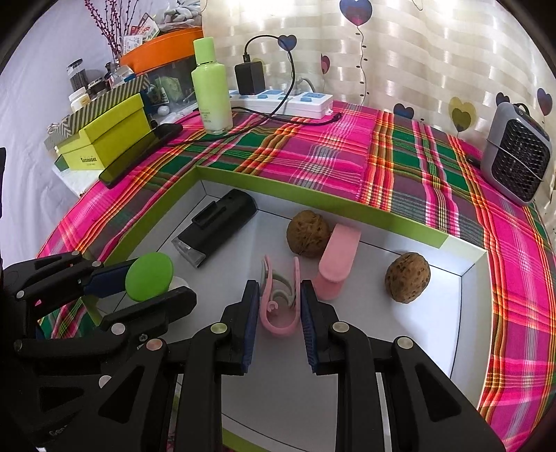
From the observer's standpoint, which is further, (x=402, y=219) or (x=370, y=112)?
(x=370, y=112)

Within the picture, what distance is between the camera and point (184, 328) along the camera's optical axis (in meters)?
0.118

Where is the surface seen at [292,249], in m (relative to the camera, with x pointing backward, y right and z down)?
(-0.141, 0.010, 0.011)

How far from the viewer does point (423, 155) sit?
0.736 ft

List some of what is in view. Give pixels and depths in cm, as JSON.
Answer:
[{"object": "pink hair clip", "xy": [280, 296], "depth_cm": 12.2}, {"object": "pink case", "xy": [335, 266], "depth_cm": 11.3}]

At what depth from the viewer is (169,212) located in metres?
0.160

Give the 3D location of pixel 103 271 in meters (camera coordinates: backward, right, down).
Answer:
(-0.094, -0.102, 0.022)

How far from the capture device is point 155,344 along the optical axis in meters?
0.064

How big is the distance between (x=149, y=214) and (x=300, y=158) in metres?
0.162

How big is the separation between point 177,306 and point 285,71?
20.58 inches

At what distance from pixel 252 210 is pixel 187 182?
0.063 metres

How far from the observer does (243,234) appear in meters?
0.162

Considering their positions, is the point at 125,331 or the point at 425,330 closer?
the point at 125,331

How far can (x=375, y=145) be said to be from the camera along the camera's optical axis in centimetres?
23.9

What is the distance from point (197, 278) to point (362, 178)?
17.2 cm

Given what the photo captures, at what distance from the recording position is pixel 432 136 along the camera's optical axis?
267 millimetres

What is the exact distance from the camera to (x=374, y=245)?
14.3 centimetres
